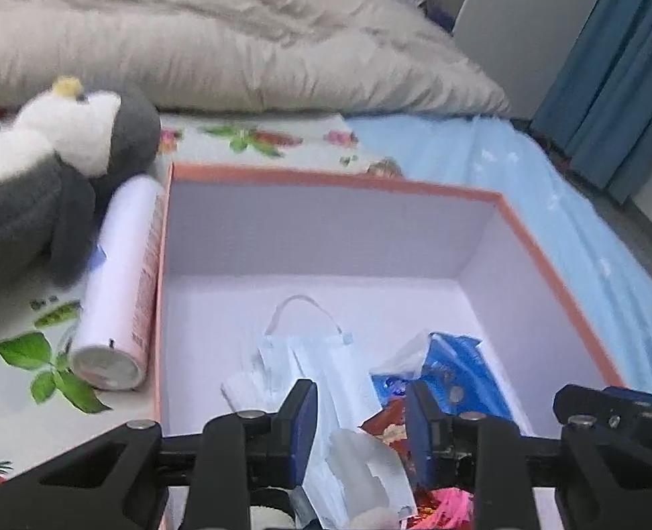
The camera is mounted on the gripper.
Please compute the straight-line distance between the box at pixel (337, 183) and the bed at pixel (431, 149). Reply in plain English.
Looks like 0.369 m.
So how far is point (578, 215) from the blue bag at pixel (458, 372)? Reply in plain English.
Around 0.499 m.
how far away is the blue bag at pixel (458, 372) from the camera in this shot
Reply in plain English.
The camera is 0.358 m from the blue bag at pixel (458, 372).
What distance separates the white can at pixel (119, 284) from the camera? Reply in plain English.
The camera is 0.360 m from the white can at pixel (119, 284).
